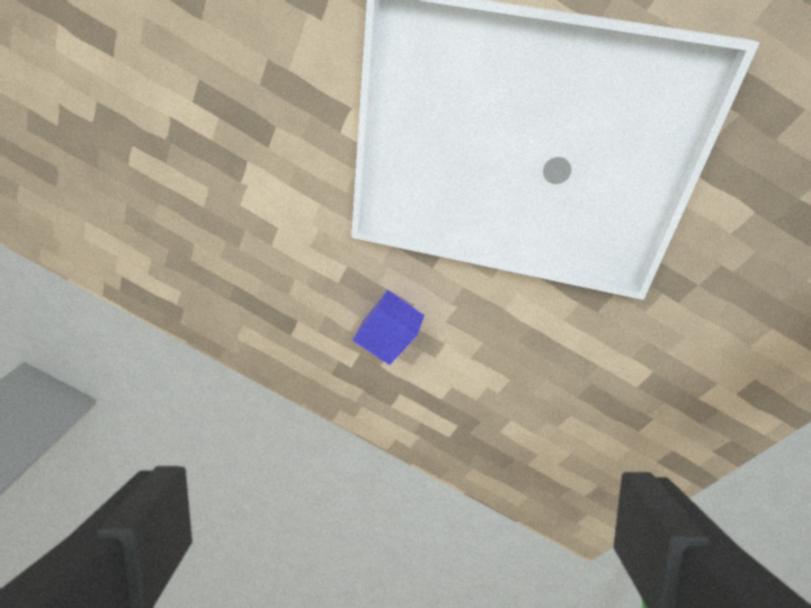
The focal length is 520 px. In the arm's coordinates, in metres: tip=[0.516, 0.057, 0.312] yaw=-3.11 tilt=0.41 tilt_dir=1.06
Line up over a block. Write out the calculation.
Block: pixel (389, 328)
Going straight down, the gripper lands at: (498, 150)
Error right in the image ≈ -0.075 m
Error up in the image ≈ -0.149 m
Image right, in the arm's axes = (cos(yaw), sin(yaw)) = (cos(-3.11), sin(-3.11)) = (-1.000, -0.032)
Image up, in the arm's axes = (-sin(yaw), cos(yaw)) = (0.032, -1.000)
Move = error right * image right + error up * image up = -0.075 * (-1.000, -0.032) + (-0.149) * (0.032, -1.000) = (0.070, 0.151) m
Target = tip + move = (0.516, 0.057) + (0.070, 0.151) = (0.586, 0.208) m
Distance to move = sqrt(0.070^2 + 0.151^2) = 0.166 m
Already lined up (within 0.02 m)? 0.166 >= 0.02, so no
